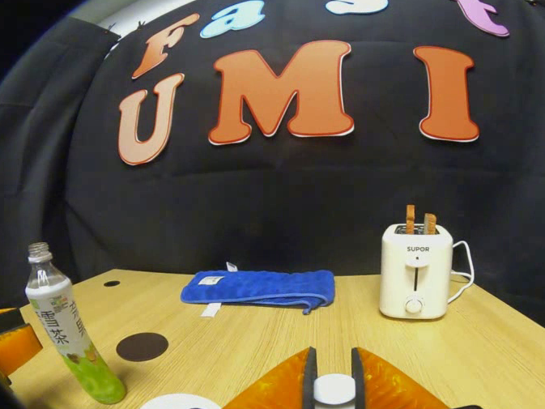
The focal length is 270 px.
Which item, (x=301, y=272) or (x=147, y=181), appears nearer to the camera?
(x=301, y=272)

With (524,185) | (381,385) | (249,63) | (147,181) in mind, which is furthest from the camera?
(147,181)

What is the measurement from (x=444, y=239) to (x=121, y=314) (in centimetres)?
64.1

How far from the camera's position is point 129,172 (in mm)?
751

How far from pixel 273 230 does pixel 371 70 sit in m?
0.509

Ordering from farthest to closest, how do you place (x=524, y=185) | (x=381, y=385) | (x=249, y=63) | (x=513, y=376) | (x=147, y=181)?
(x=147, y=181)
(x=249, y=63)
(x=524, y=185)
(x=513, y=376)
(x=381, y=385)

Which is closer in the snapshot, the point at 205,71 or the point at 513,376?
the point at 513,376

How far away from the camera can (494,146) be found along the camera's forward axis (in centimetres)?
42.6

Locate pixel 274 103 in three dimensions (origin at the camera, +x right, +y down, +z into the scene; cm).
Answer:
(-0.6, -28.4, 60.1)

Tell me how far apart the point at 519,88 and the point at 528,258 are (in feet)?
1.639

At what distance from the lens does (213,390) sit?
223 mm

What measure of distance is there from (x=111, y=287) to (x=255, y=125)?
25.94 inches

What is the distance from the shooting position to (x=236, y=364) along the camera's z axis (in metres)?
0.283

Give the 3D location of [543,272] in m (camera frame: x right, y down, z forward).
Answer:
(0.615, 0.156, 0.328)

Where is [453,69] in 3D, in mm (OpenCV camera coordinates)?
(397, -397, 430)

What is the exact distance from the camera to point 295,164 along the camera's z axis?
1.988 ft

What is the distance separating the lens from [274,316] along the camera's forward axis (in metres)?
0.434

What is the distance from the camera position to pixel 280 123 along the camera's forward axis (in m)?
0.605

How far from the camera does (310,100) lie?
1.878 ft

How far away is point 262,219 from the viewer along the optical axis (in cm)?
64.9

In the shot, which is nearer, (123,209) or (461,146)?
(461,146)

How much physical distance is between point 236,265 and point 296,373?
1.980 feet

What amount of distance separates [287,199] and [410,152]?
0.316 metres
